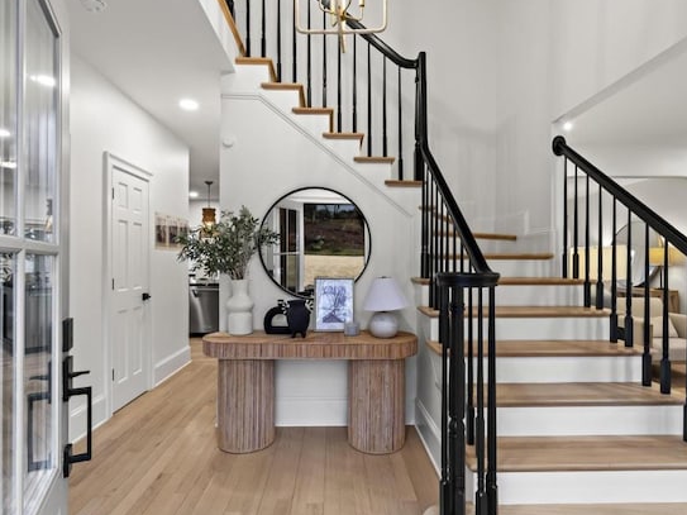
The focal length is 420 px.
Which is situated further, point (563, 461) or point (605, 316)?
point (605, 316)

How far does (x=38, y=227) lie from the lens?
1038 mm

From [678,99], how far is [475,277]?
2498 mm

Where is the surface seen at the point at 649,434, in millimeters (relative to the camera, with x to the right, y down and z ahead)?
(1547, 894, 2067)

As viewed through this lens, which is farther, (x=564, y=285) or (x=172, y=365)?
(x=172, y=365)

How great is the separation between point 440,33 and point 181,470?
4401 millimetres

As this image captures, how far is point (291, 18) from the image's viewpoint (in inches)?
159

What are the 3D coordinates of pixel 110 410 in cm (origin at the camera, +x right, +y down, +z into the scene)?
(-183, 120, 333)

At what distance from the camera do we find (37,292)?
3.41 feet

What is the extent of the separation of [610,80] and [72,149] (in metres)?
3.57

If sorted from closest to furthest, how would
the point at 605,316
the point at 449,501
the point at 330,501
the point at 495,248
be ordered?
the point at 449,501 < the point at 330,501 < the point at 605,316 < the point at 495,248

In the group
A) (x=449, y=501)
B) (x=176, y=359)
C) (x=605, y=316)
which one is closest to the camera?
(x=449, y=501)

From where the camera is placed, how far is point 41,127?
1075 mm

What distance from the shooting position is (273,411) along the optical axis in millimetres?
2879

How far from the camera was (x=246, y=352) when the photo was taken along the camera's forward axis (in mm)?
2685

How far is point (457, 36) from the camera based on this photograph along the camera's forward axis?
14.0 ft

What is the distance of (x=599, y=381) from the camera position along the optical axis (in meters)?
2.35

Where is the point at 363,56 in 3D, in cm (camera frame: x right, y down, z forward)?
(20, -198, 415)

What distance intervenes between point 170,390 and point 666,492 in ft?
12.5

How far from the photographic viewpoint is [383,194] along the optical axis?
3.18 metres

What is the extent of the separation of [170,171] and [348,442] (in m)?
3.38

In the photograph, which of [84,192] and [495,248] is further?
[495,248]

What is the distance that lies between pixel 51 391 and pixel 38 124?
0.68m
